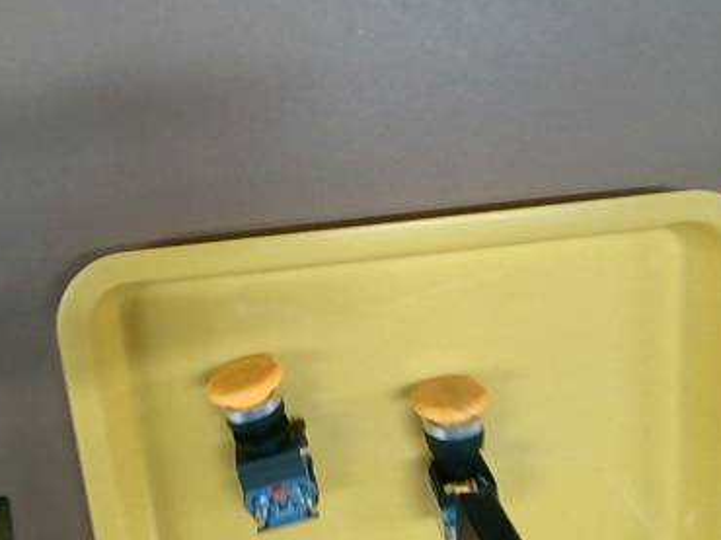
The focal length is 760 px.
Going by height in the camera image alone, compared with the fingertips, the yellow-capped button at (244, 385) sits higher.
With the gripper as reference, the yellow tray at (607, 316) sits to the right.
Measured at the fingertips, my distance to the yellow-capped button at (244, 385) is 20 cm.
